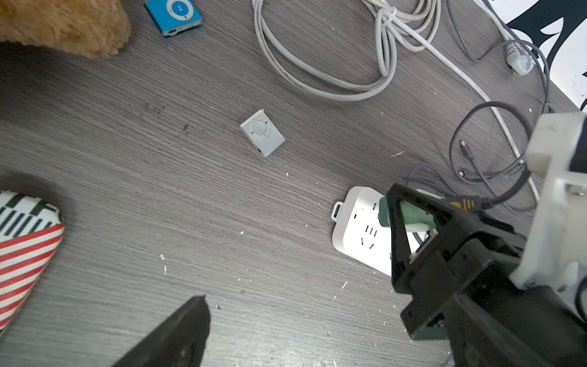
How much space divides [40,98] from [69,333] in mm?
171

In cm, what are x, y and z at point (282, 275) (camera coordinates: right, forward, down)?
(-0.9, 26.6, 8.9)

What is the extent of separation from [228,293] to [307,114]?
193 millimetres

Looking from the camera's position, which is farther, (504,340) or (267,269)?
(267,269)

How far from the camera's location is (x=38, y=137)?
217mm

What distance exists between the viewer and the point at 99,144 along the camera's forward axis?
0.228m

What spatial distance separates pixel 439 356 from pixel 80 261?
41.0 cm

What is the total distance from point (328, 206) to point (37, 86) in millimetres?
268

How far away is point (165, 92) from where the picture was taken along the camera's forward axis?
245mm

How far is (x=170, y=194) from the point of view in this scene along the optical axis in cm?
24.1

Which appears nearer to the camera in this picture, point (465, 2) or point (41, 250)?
point (41, 250)

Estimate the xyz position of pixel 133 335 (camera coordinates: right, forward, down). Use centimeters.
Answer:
(-12.8, 22.7, 11.6)

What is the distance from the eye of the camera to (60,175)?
0.220 m

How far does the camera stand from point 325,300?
279 millimetres

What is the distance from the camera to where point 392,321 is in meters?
0.303

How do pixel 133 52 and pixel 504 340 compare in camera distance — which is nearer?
pixel 504 340

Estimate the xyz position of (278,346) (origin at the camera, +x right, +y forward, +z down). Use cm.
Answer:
(-1.3, 26.1, 15.3)

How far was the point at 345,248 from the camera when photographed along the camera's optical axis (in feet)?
0.848

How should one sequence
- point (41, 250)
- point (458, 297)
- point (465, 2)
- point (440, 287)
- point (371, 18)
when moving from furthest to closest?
point (465, 2)
point (371, 18)
point (41, 250)
point (440, 287)
point (458, 297)

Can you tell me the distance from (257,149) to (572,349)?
25.0 cm

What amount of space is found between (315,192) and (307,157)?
38 millimetres

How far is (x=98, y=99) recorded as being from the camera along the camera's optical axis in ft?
0.754

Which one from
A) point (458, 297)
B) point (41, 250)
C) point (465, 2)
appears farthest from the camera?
point (465, 2)
